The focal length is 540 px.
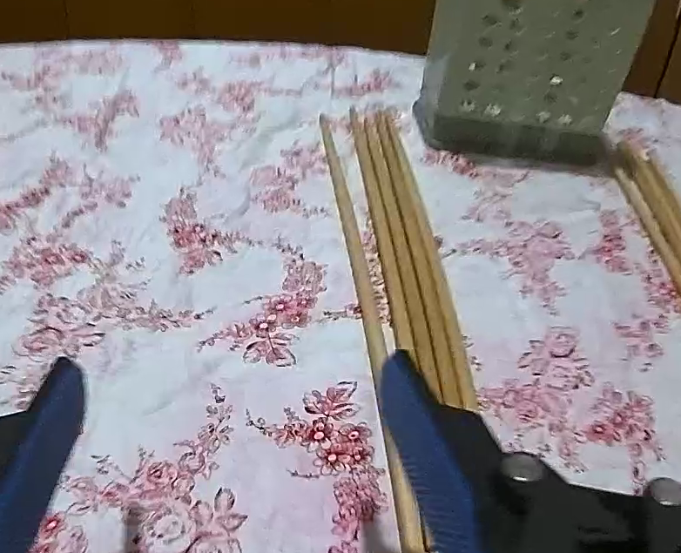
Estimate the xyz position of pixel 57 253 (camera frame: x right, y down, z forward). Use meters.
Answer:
(-0.132, -0.009, 0.226)

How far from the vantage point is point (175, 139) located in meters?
0.30

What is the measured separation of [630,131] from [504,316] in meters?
0.27

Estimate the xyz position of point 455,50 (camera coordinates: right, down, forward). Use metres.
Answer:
(0.070, -0.126, 0.284)

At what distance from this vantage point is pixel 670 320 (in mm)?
256

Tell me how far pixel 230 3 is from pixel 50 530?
1.45 m

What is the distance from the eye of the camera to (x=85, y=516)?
0.498 ft

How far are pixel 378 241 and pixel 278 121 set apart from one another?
118 millimetres

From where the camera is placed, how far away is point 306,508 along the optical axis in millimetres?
170

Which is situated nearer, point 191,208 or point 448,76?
point 191,208

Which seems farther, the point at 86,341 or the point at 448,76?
the point at 448,76

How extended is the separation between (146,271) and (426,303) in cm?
12.5

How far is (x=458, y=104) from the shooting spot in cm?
31.2

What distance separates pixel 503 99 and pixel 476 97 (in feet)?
0.06

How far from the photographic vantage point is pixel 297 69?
384 mm

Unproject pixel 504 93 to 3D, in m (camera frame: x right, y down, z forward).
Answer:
(0.104, -0.108, 0.306)

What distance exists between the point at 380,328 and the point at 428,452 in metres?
0.13

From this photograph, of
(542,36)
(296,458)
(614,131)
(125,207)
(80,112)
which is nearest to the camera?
(296,458)

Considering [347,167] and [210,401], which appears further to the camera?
[347,167]

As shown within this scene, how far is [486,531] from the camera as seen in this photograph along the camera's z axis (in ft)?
0.23

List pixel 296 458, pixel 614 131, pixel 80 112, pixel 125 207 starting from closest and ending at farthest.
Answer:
pixel 296 458
pixel 125 207
pixel 80 112
pixel 614 131

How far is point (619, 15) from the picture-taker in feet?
0.87

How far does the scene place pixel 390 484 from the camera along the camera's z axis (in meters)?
0.18
